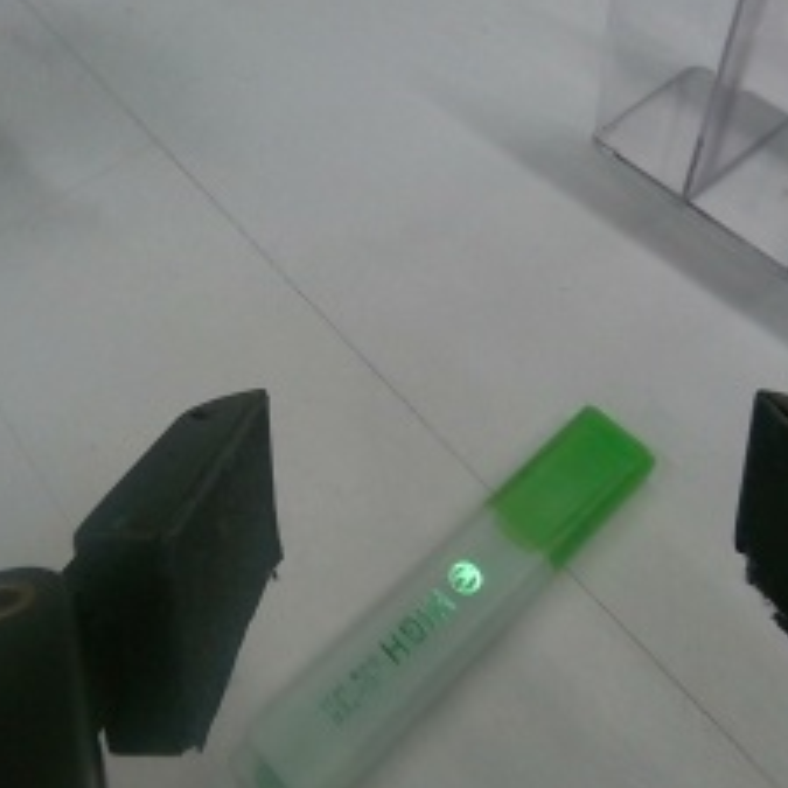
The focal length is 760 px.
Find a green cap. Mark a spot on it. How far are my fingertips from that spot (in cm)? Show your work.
Where the fingertips would meet: pixel (500, 443), depth ~ 11.2 cm
Green cap: pixel (579, 478), depth ~ 18.7 cm
Forward = object depth - fingertip depth = 18.7 - 11.2 = 7.5 cm
Right of the fingertips ~ 2.5 cm
Down from the fingertips ~ 1.3 cm
Total distance = sqrt(forward**2 + right**2 + down**2) = sqrt(7.5**2 + 2.5**2 + 1.3**2) = 8.0 cm
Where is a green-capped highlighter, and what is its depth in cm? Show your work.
Location: (330, 723)
Edges: (400, 581), (476, 654)
Size in the image = sqrt((476 - 400)**2 + (654 - 581)**2) = 105 px
Physical size ~ 2.4 cm
Distance = focal length * physical size / size in the image = 760 * 2.4 / 105 = 17.4 cm
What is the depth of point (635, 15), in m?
0.236
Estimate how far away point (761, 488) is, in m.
0.093
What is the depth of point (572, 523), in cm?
18.2
